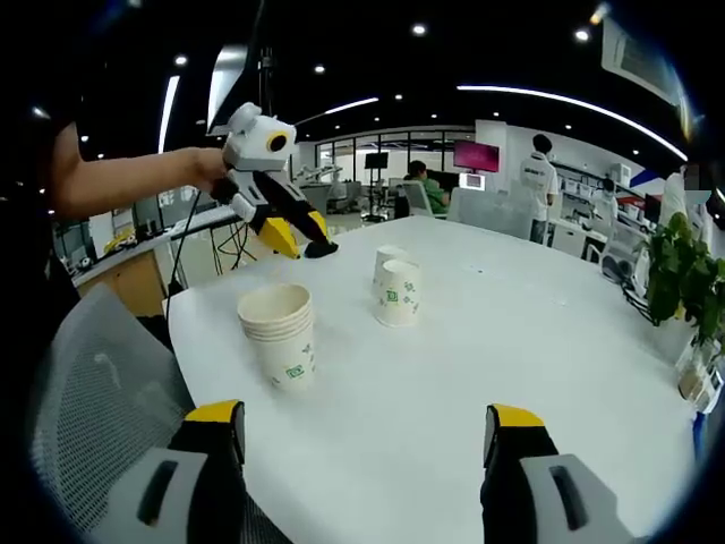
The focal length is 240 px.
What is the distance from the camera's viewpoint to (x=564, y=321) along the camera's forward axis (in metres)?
0.338

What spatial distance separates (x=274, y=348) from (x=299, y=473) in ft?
0.381

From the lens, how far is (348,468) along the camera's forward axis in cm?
16.2

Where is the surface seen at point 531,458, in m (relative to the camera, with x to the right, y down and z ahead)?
(0.057, 0.057, 0.050)

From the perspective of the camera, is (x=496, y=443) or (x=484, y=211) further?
(x=484, y=211)

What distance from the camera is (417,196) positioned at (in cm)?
212.6

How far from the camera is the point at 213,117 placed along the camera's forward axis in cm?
51.9

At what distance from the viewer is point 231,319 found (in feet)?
1.200

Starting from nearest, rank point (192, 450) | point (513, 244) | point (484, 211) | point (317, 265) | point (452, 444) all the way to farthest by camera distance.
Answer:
point (192, 450), point (452, 444), point (317, 265), point (513, 244), point (484, 211)

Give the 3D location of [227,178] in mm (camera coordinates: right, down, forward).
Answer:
(-173, -143, 239)

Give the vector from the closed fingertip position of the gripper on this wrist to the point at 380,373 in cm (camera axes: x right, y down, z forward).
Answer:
(0.7, 4.1, 14.0)

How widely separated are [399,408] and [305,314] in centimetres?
13.4

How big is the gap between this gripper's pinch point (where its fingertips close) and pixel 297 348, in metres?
0.110

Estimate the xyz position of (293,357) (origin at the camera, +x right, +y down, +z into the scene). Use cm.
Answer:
(-6.6, 6.2, 21.2)

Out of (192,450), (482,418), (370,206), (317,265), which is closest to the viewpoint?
(192,450)

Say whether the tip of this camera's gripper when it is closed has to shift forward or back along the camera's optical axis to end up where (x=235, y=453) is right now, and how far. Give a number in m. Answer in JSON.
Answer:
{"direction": "back", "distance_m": 0.064}

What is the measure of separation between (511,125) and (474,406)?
5.546 m

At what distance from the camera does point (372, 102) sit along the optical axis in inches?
135.61

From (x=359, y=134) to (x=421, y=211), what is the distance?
421.2 centimetres

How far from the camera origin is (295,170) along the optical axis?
4.946m

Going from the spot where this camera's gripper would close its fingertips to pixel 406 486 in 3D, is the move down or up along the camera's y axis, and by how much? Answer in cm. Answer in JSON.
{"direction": "down", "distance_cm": 10.5}

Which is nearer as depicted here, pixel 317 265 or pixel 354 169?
pixel 317 265

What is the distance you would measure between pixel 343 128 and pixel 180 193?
428.0cm

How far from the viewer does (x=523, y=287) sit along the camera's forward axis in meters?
0.470

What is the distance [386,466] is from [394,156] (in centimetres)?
592.1

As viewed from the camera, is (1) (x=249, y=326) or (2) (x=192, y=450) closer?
(2) (x=192, y=450)

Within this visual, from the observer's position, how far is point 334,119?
4611 millimetres
